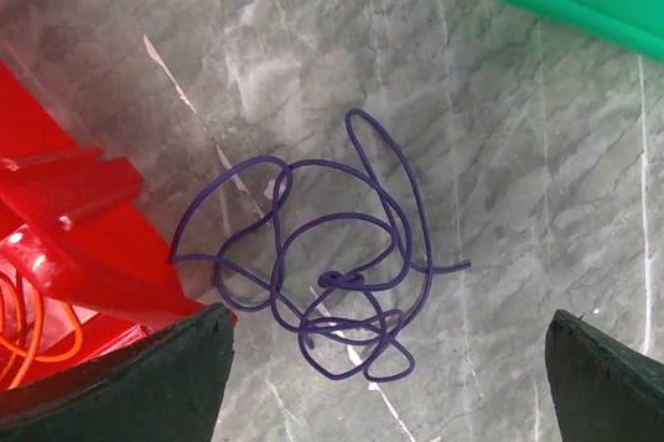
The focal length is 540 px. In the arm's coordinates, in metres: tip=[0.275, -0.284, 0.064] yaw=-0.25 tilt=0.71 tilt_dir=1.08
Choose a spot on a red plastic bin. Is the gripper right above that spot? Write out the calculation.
Red plastic bin: pixel (42, 196)
Spot straight below the gripper: (367, 273)
Offset right in the picture: about -0.076 m
Offset up in the picture: about 0.036 m
Picture right, in the arm's axes = (cos(yaw), sin(yaw)) = (cos(-0.25), sin(-0.25)) = (0.969, -0.247)
Picture up, in the arm's axes = (-sin(yaw), cos(yaw)) = (0.247, 0.969)
Move = offset right * picture right + offset up * picture up = -0.076 * (0.969, -0.247) + 0.036 * (0.247, 0.969) = (-0.065, 0.054) m
Goal = tip + move = (0.275, -0.284) + (-0.065, 0.054) = (0.210, -0.230) m
Length of the move = sqrt((-0.065)^2 + 0.054^2) = 0.085 m
Lined up (within 0.02 m)? 0.085 >= 0.02, so no
